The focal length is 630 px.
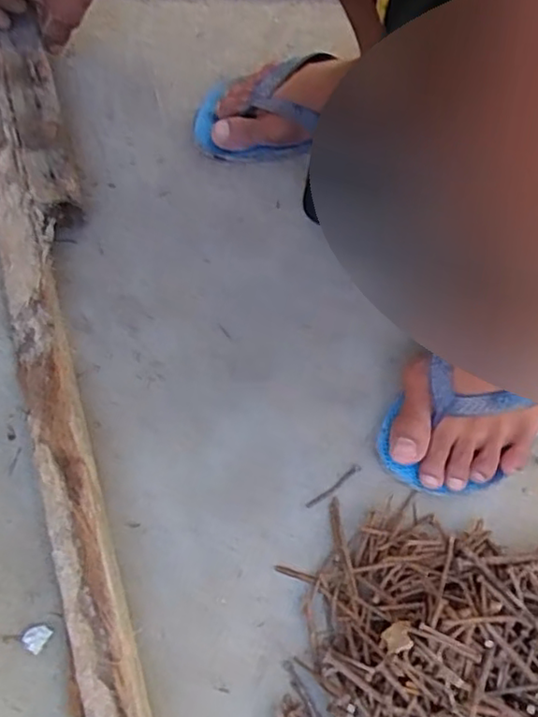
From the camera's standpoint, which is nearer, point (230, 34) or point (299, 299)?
point (299, 299)

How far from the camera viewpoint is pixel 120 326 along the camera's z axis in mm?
513

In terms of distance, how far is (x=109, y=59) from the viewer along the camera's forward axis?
65.1cm

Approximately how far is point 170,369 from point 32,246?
146 millimetres

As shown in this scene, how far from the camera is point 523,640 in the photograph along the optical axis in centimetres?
38.7

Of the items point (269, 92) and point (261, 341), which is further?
point (269, 92)

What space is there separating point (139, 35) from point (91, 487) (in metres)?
0.49

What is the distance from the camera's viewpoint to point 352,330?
1.702 ft

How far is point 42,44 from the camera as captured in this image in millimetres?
610

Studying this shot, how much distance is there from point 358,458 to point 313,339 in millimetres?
104

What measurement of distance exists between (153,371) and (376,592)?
23.3 cm

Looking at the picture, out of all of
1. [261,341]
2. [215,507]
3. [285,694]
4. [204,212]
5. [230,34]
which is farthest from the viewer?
[230,34]

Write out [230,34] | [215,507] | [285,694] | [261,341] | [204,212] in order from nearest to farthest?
[285,694] < [215,507] < [261,341] < [204,212] < [230,34]

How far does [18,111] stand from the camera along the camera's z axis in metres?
0.56

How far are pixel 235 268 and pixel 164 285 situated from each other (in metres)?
0.06

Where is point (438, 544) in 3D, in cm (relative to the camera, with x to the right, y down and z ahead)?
(11.4, 12.5, 42.8)

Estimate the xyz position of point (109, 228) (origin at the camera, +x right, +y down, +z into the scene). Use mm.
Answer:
(-140, -114, 559)

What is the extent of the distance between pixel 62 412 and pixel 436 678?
0.29m

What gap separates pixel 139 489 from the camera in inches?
18.42

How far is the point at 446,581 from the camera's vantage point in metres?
0.42

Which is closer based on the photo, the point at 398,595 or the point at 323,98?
the point at 398,595

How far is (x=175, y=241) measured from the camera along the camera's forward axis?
55.3 centimetres

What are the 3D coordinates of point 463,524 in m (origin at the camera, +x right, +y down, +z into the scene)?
(0.140, 0.119, 0.456)
